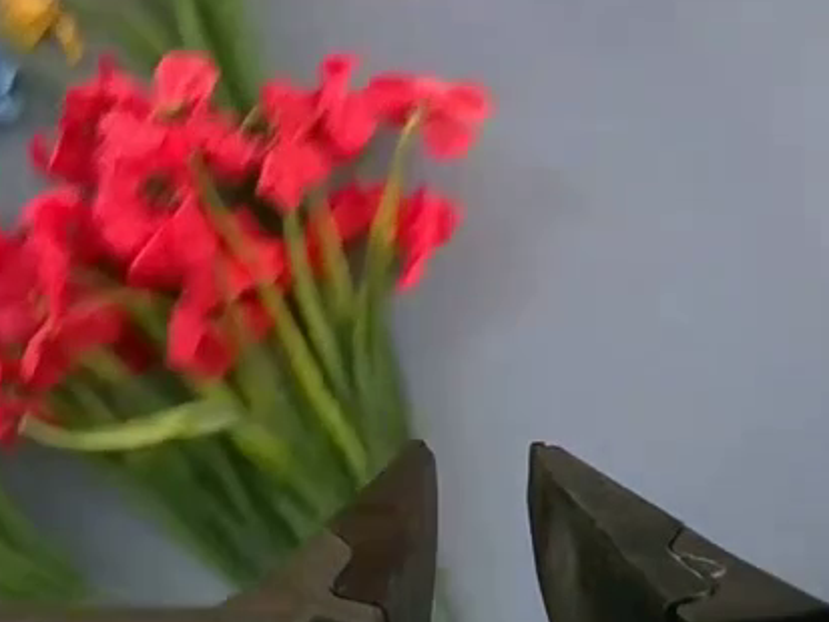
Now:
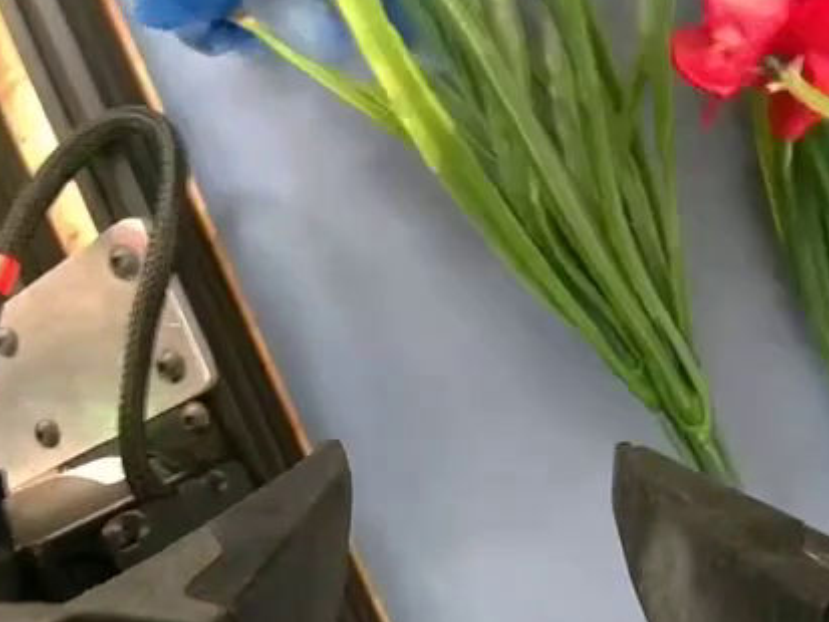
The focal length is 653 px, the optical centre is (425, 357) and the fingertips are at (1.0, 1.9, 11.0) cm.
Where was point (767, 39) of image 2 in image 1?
[13, 396]
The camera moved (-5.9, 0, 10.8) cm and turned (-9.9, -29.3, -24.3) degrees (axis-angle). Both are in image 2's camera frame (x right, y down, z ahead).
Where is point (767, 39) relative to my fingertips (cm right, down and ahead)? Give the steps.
Same point in image 1: (13, 396)
Lens distortion: small
Corrected for the turn = (13, 396) rotated by (9.9, 29.3, 24.3) degrees = (419, 201)
Disparity in x = 419 − 767 = -348 px
Pixels from centre = 419 − 425 = -6 px
Depth = (focal length × move right − pixels from centre × move ahead) ÷ disparity = (653 × (-5.9) − (-6) × 10.8) ÷ (-348) = (-3852.7 − (-64.8)) ÷ (-348) = -3787.9 ÷ (-348) = 10.9 cm
Right of the camera = (x − centre x) × depth ÷ focal length = (767 − 425) × 10.9 ÷ 653 = 5.7 cm
Down from the camera = (y − centre y) × depth ÷ focal length = (39 − 357) × 10.9 ÷ 653 = -5.3 cm
Offset = (right, down, depth) − fingertips = (5.7, -5.3, 10.9) − (1.0, 1.9, 11.0) = (4.7, -7.2, -0.1) cm
Between the fingers? no
